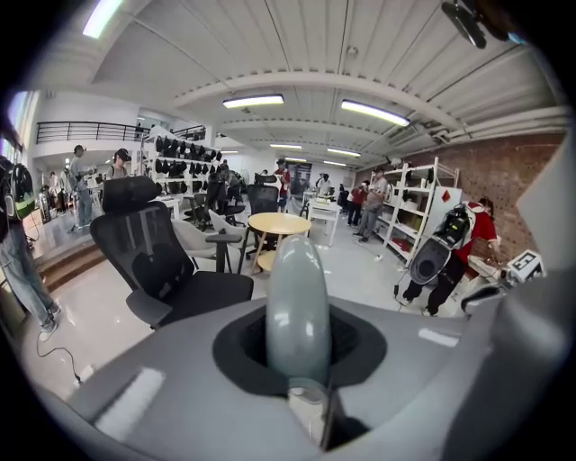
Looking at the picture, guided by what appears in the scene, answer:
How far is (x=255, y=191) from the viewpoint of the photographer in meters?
1.744

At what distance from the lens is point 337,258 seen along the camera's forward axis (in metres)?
2.098

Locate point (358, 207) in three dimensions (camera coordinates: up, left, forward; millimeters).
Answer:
(640, -2089, 3880)

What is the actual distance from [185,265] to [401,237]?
4006mm

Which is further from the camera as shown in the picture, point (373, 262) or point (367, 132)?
point (367, 132)

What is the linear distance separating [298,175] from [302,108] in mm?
3116

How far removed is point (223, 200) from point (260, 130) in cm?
312.1

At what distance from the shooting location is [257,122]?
10.523ft

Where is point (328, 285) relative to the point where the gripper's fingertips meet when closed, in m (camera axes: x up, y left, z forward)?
(-0.620, -0.441, 1.374)

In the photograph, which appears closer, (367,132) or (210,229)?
(210,229)

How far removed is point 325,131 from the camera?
3.537m

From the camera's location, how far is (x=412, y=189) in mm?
2000

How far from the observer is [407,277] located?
1.680m

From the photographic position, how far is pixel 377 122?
7.465 ft

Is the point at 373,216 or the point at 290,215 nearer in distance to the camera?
the point at 290,215

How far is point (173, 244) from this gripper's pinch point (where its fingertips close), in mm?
945

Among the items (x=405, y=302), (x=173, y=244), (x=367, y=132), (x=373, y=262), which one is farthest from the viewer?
(x=367, y=132)

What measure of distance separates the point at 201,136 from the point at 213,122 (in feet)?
12.039

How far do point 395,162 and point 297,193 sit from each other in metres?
3.822

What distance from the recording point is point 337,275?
168.2 cm

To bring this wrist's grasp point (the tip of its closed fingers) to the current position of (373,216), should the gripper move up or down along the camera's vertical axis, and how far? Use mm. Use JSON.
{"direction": "up", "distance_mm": 330}

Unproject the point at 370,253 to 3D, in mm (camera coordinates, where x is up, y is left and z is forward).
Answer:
(-493, -1566, 2417)

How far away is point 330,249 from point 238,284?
192.4 cm

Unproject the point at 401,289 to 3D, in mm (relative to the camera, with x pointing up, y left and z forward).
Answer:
(-830, -1508, 1439)

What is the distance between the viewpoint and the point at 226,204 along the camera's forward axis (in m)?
2.632

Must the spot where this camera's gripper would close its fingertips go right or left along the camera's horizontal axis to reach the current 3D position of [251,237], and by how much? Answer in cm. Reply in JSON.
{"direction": "left", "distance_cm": 39.7}

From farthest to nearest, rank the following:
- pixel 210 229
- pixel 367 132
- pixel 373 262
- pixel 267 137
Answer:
pixel 267 137 → pixel 367 132 → pixel 210 229 → pixel 373 262
